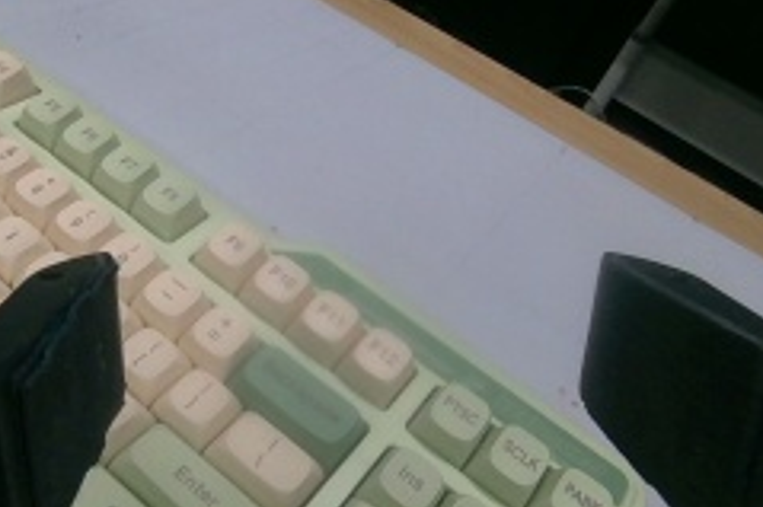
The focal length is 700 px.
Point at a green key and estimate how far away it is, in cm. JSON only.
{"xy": [279, 390], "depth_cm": 18.7}
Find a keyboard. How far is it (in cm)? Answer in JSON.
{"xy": [343, 505], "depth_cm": 17.8}
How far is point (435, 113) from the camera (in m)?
0.39
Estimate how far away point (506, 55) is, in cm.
172.1
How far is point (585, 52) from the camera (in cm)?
158.3
